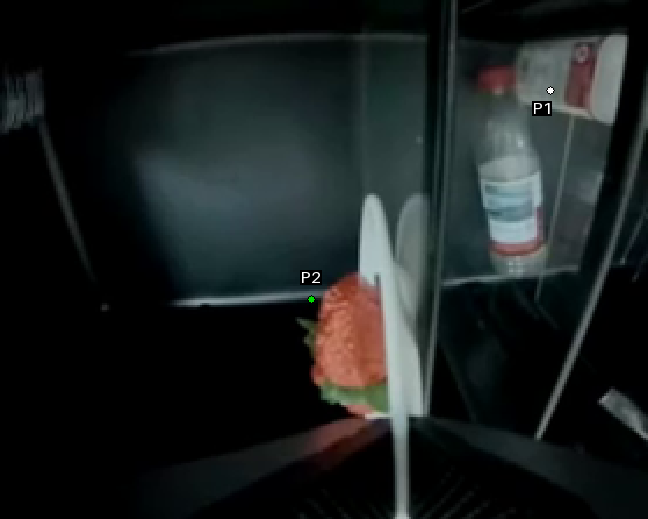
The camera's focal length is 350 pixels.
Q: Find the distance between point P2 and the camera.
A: 0.405m.
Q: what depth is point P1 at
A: 0.228m.
